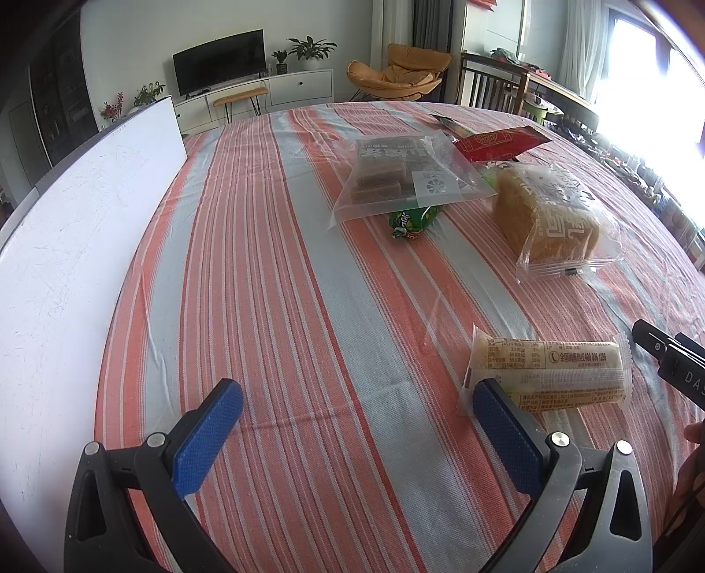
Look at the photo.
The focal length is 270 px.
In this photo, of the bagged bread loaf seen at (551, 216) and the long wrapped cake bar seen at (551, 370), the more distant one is the bagged bread loaf.
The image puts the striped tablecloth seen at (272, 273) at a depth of 0.154m.
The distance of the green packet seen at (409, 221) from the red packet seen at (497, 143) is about 0.146m.
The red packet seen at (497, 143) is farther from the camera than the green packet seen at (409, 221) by 0.038m.
